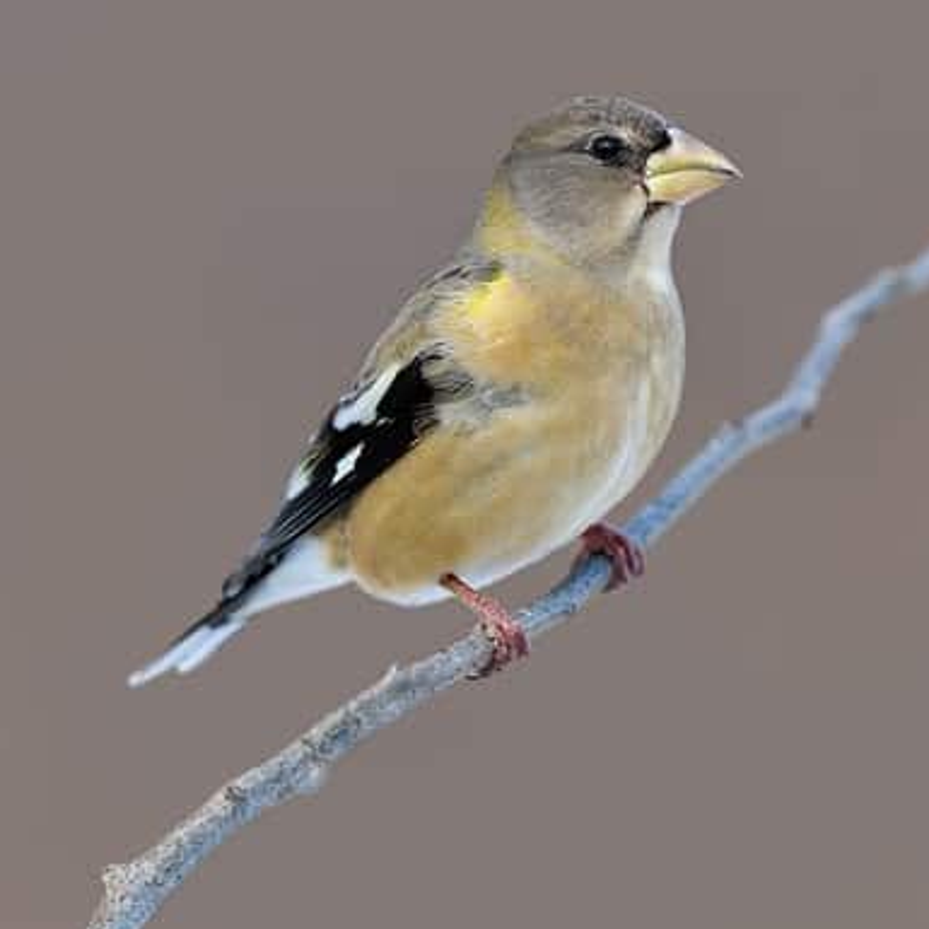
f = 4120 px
How much is the width of the gray and tan bird @ (500,389)?
3.3 inches

Sanity check: how long is the gray and tan bird @ (500,389) really?
7.4 inches

